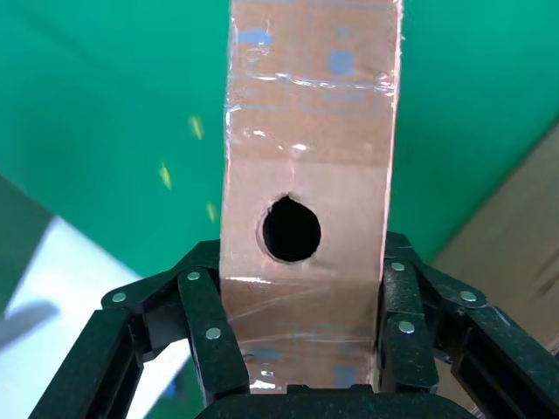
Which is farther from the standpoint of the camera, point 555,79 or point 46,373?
point 46,373

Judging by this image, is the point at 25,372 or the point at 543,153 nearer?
the point at 543,153

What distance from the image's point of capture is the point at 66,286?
50.4 cm

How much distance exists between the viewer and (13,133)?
1.502 ft

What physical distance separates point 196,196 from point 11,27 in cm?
27.5

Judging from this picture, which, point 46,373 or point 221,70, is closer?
point 221,70

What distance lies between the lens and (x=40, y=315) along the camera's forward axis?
52.9 cm

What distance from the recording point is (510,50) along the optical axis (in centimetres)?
32.4

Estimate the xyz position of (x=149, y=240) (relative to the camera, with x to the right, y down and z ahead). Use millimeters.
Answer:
(-153, 37, 452)

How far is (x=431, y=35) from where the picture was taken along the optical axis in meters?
0.335

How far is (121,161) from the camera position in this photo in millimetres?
434

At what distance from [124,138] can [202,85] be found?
111mm

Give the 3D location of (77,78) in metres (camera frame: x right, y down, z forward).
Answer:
(-0.222, -0.144, 0.420)

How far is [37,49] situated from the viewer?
1.383 ft

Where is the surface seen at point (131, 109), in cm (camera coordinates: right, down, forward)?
(-16.0, -10.8, 41.5)

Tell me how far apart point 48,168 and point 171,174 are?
163 mm

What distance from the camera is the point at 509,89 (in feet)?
1.088

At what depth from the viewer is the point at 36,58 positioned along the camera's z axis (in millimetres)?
425

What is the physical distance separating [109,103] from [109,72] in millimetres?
32

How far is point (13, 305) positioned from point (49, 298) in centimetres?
6.7

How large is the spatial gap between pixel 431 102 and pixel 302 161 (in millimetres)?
285
